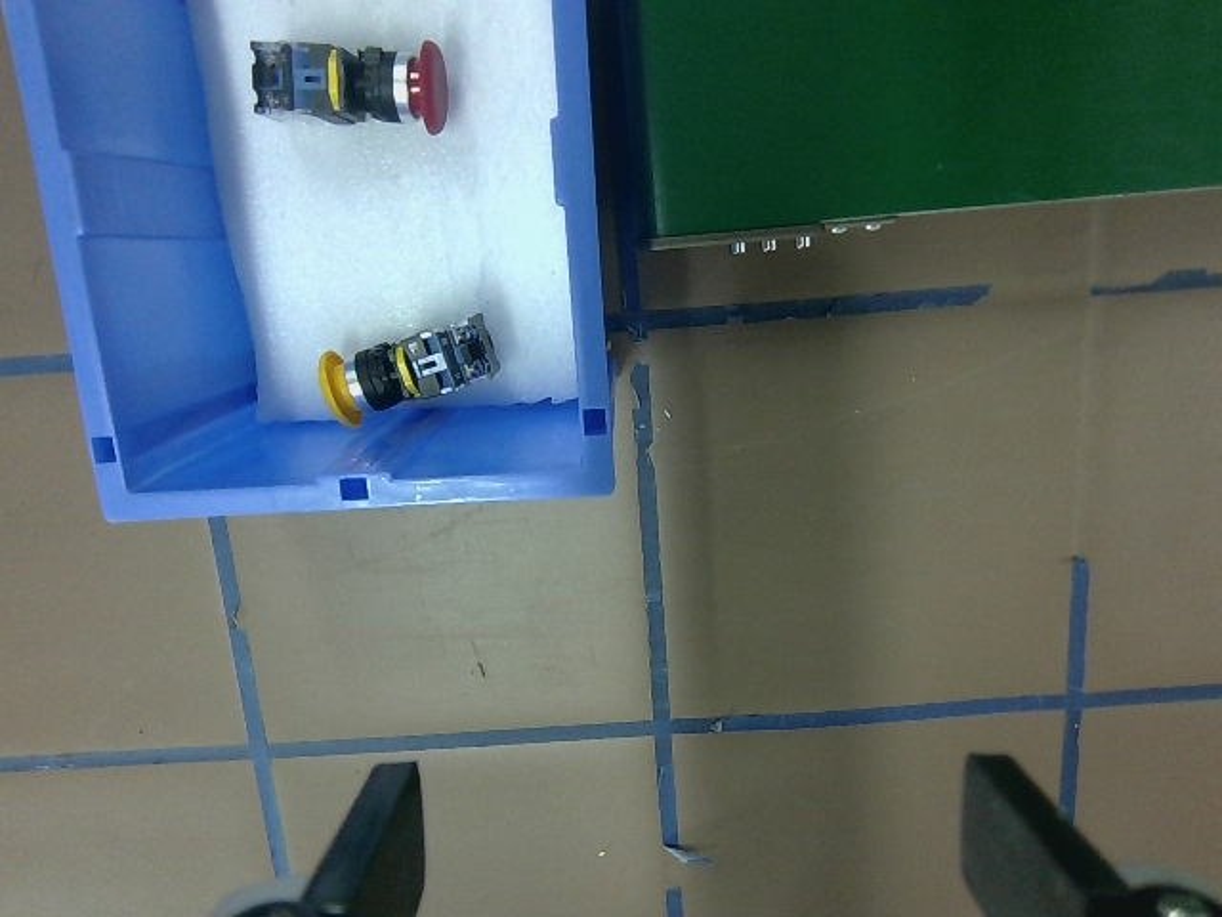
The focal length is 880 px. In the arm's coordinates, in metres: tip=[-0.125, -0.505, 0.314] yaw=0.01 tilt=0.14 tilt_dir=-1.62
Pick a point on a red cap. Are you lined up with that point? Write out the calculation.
Red cap: at (426, 71)
Spot straight below the gripper: (644, 420)
Gap right in the image ~ -0.095 m
Gap up in the image ~ 0.166 m
Image right, in the arm's axes = (cos(yaw), sin(yaw)) = (cos(0.01), sin(0.01)) = (1.000, 0.010)
Image up, in the arm's axes = (-sin(yaw), cos(yaw)) = (-0.010, 1.000)
Move = gap right * image right + gap up * image up = -0.095 * (1.000, 0.010) + 0.166 * (-0.010, 1.000) = (-0.097, 0.165) m
Goal = tip + move = (-0.125, -0.505) + (-0.097, 0.165) = (-0.222, -0.340) m
Length of the move = sqrt((-0.097)**2 + 0.165**2) = 0.191 m
Lined up (within 0.02 m)? 0.191 >= 0.02, so no
